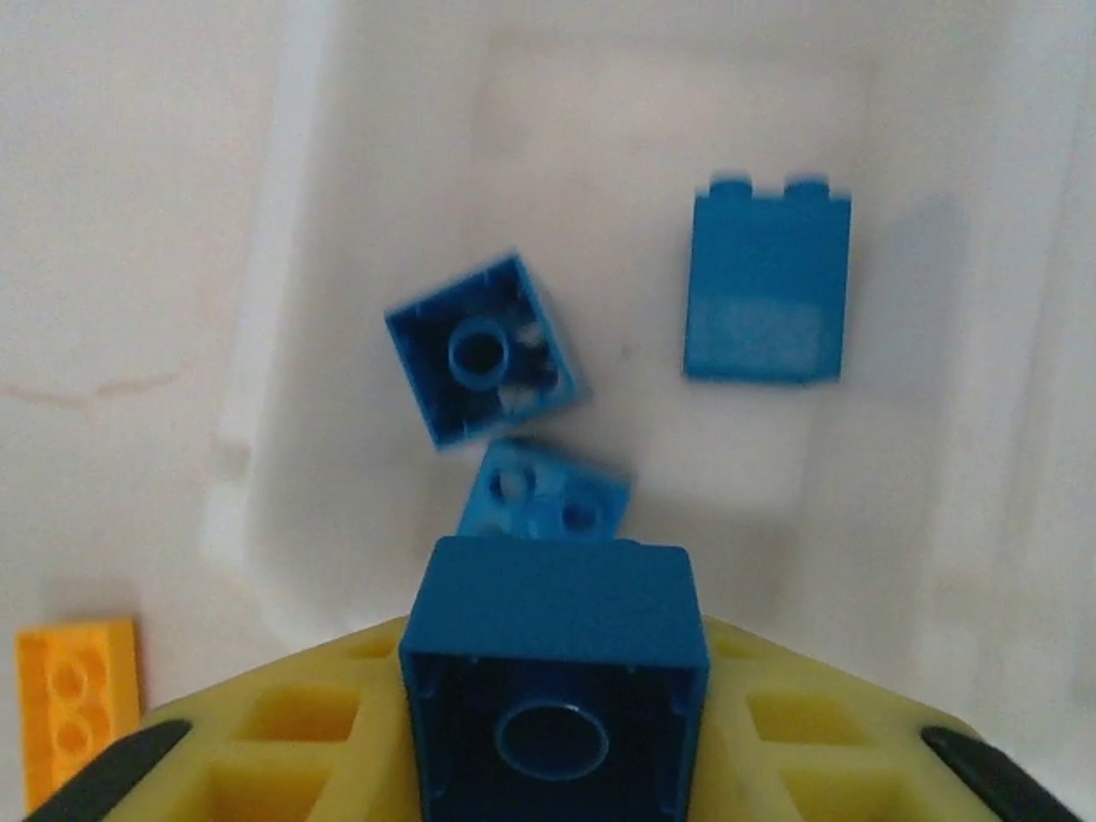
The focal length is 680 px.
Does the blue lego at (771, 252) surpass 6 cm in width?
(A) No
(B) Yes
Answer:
A
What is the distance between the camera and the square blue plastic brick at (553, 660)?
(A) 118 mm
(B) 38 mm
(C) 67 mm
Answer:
C
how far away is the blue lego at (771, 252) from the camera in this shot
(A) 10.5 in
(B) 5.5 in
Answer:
B
